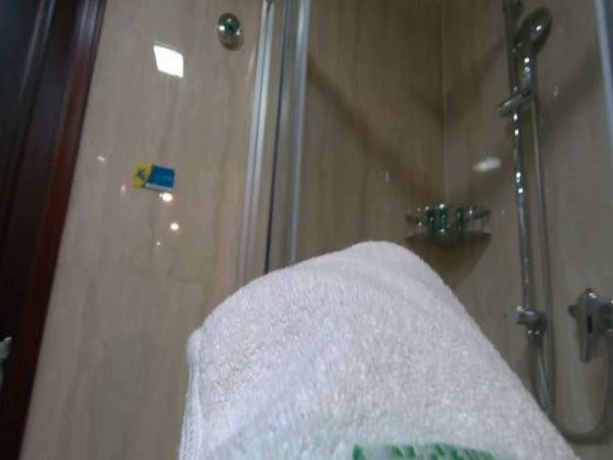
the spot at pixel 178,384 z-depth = 926 mm
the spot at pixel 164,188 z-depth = 1010 mm
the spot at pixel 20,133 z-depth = 996 mm
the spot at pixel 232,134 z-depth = 1105 mm
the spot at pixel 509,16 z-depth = 1088 mm
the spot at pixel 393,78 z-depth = 1363 mm
